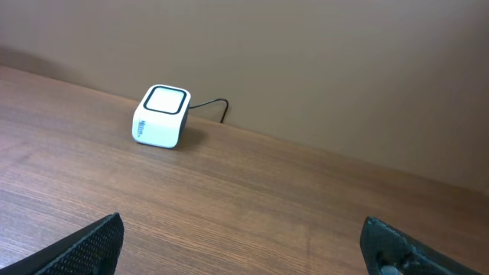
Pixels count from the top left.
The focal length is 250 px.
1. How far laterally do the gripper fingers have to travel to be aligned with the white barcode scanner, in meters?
It's 0.155m left.
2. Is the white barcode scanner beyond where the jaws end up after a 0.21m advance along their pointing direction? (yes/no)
yes
